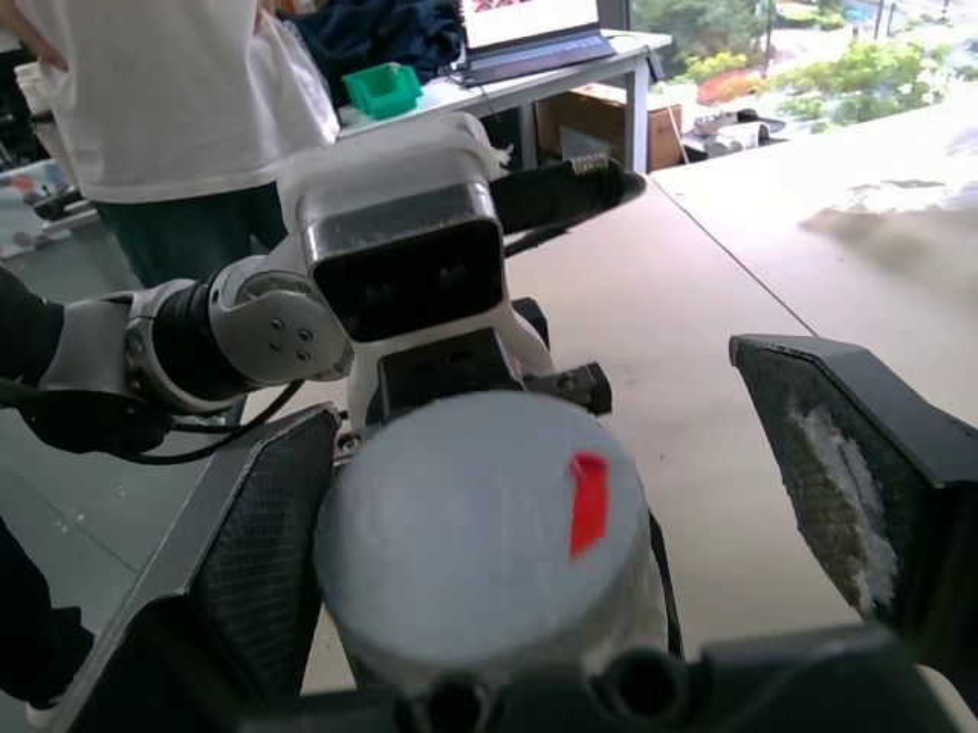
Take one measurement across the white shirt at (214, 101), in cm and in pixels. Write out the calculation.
True size ≈ 41.5 cm
Edge pixels: (52, 101), (329, 101)
Size in pixels = 329 - 52 = 277 px
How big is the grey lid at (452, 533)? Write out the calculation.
True size ≈ 4.6 cm
Edge pixels: (318, 571), (639, 482)
Size in pixels = √((639 - 318)² + (571 - 482)²) = 333 px
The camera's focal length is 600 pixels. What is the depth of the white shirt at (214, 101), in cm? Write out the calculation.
Distance = focal length × true size / size in pixels = 600 × 41.5 / 277 = 89.9 cm
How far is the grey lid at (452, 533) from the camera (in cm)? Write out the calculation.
Distance = focal length × true size / size in pixels = 600 × 4.6 / 333 = 8.3 cm
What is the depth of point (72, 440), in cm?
27.6
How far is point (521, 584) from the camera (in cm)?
7.4
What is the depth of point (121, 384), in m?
0.269
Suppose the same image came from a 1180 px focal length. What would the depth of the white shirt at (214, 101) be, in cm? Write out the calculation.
Distance = focal length × true size / size in pixels = 1180 × 41.5 / 277 = 176.8 cm
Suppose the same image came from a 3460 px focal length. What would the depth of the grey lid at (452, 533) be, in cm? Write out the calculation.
Distance = focal length × true size / size in pixels = 3460 × 4.6 / 333 = 47.8 cm
